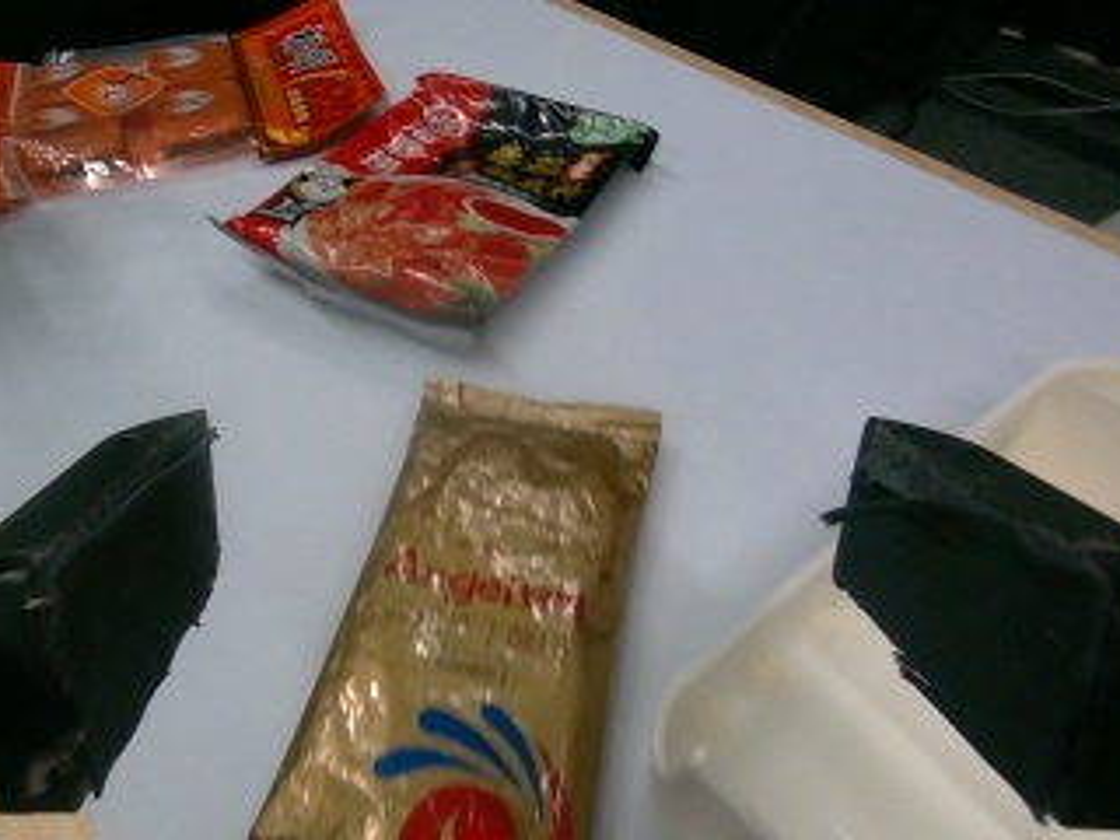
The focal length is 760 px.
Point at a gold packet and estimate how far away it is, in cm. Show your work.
Position in the image: (481, 614)
Edge pixels: (349, 607), (614, 653)
Apparent size = √((614 - 349)² + (653 - 607)²) = 269 px
True size ≈ 8.5 cm
Depth = focal length × true size / apparent size = 760 × 8.5 / 269 = 24.0 cm
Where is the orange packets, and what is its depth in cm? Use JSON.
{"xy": [145, 92], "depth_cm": 49.0}
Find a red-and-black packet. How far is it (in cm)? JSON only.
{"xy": [456, 197], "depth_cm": 37.0}
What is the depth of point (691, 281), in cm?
37.6
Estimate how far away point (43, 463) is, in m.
0.319
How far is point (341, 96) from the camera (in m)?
0.490
